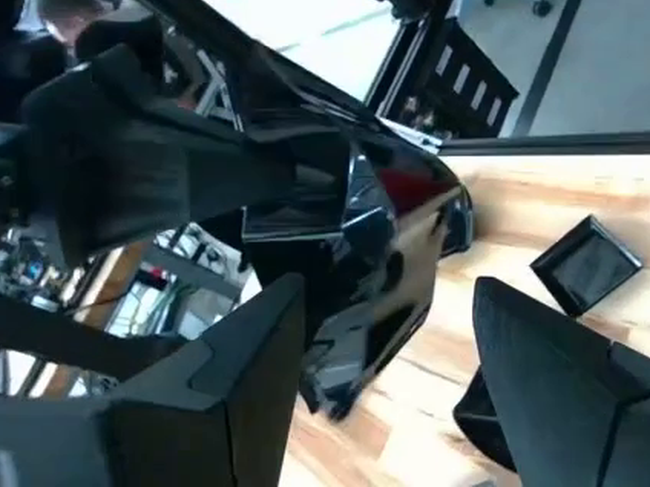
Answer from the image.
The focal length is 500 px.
**Question:** What's the lateral misalignment of the black plate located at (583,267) relative to the jaws? A rough figure will do.
**Answer:** 163 millimeters to the right or so.

**Question:** What's the along-axis gap between the gripper tips and the black plate? A rough figure will do.
**Answer:** 242 millimeters along the approach axis.

